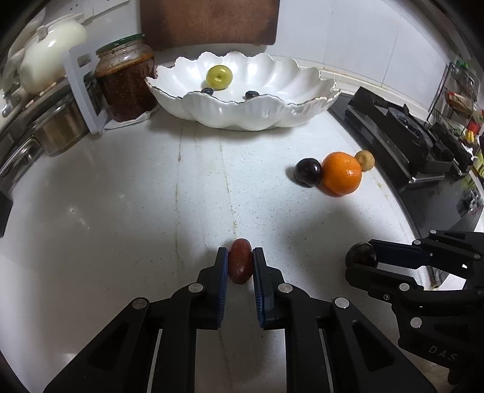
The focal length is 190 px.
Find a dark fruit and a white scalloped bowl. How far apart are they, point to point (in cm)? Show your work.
Dark fruit: pixel (308, 168), depth ≈ 16.5 cm
White scalloped bowl: pixel (295, 93), depth ≈ 28.1 cm
Gap across the image ≈ 17.1 cm
Depth gap = 28.1 - 16.5 = 11.6 cm
Distance = √(gap across the image² + depth gap²) = √(17.1² + 11.6²) = 20.7 cm
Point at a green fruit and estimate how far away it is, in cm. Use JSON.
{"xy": [219, 75], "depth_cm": 26.0}
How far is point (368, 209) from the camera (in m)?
0.167
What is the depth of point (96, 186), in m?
0.174
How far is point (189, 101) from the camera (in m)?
0.154
